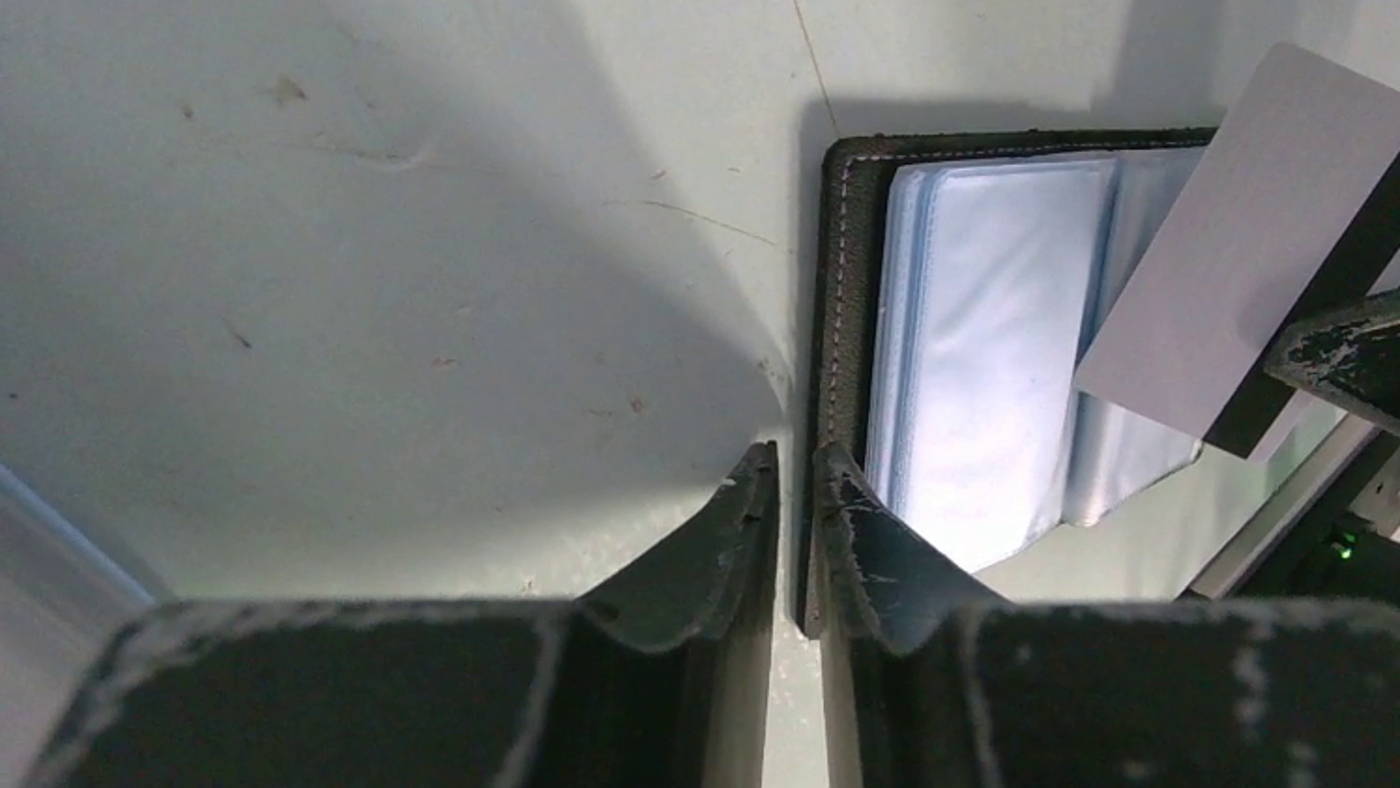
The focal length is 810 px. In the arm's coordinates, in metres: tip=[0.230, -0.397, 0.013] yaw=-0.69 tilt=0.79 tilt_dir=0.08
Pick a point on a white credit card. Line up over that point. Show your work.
White credit card: pixel (1337, 173)
Going straight down, the gripper lands at: (772, 452)
Offset right in the image ≈ 0.119 m
Offset up in the image ≈ 0.048 m
Image right, in the arm's axes = (cos(yaw), sin(yaw)) = (cos(-0.69), sin(-0.69)) = (0.771, -0.637)
Image up, in the arm's axes = (-sin(yaw), cos(yaw)) = (0.637, 0.771)
Move = offset right × image right + offset up × image up = 0.119 × (0.771, -0.637) + 0.048 × (0.637, 0.771) = (0.122, -0.039) m
Target = tip + move = (0.230, -0.397) + (0.122, -0.039) = (0.352, -0.436) m
Length of the move = √(0.122² + (-0.039)²) = 0.128 m
Lined up already (within 0.02 m)? 0.128 ≥ 0.02, so no
